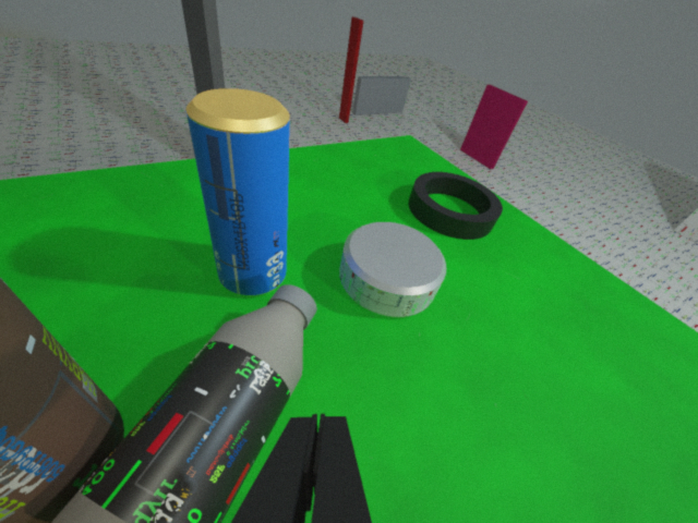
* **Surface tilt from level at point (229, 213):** 90°
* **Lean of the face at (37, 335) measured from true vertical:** 0°
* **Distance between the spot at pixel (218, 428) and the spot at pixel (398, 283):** 14.4 centimetres
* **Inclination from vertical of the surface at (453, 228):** 0°
